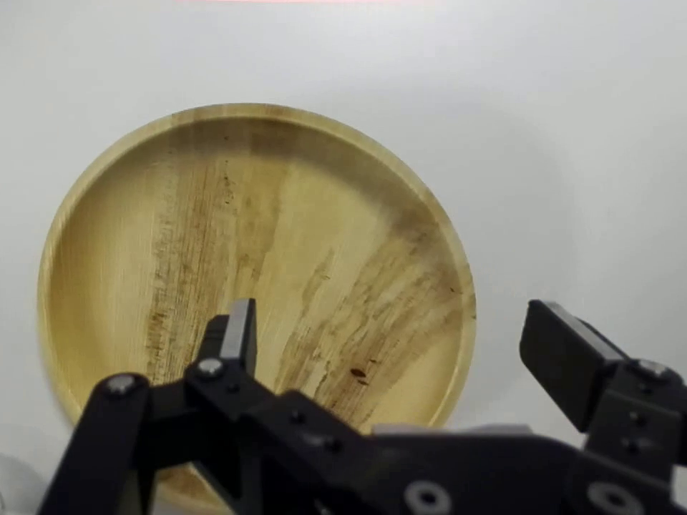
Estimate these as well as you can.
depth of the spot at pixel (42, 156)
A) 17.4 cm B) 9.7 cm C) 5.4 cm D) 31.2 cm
D)
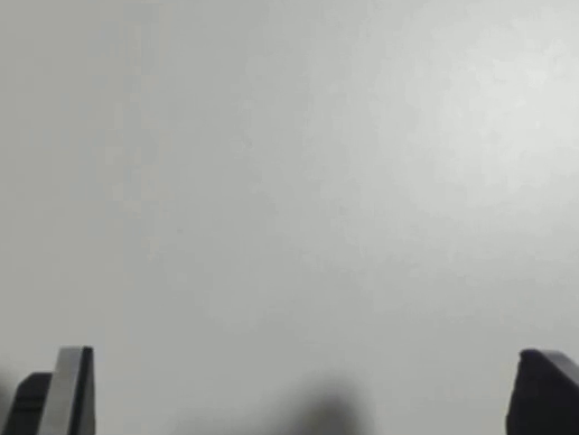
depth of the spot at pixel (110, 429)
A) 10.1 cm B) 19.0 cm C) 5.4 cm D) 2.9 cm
B)
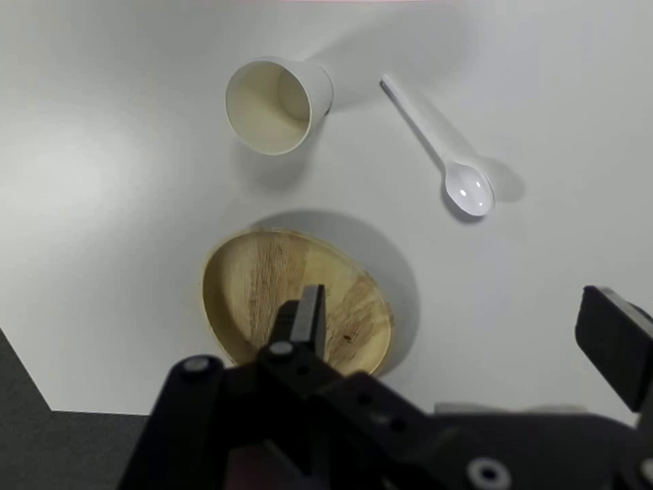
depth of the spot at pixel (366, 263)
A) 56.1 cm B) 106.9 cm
A)
